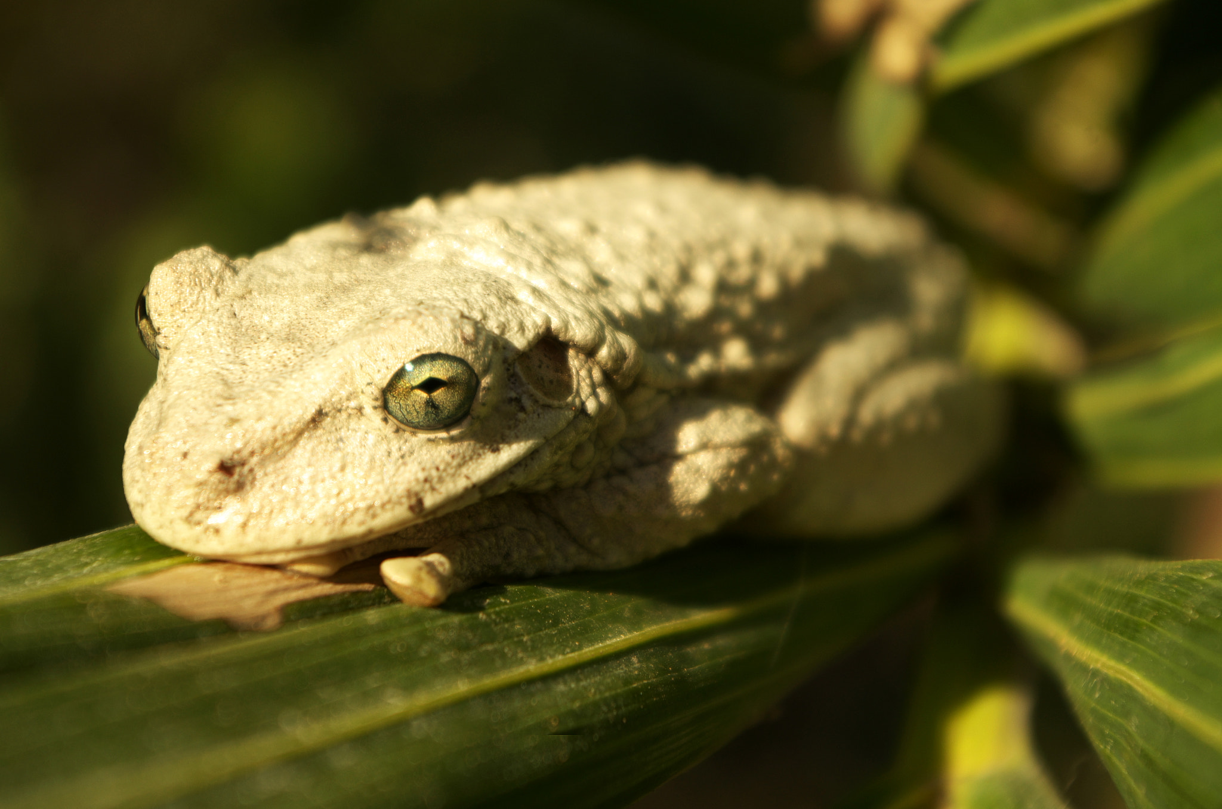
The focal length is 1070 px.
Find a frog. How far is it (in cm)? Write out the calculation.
Location: (557, 380)
Edge pixels: (136, 417), (960, 349)
Span in the image = √((960 - 136)² + (417 - 349)²) = 827 px
Physical span ≈ 6.3 cm
Distance from the camera = focal length · physical span / span in the image = 1070 · 6.3 / 827 = 8.2 cm
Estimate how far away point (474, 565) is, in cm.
7.4
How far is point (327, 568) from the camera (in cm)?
7.1
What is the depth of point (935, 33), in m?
0.106
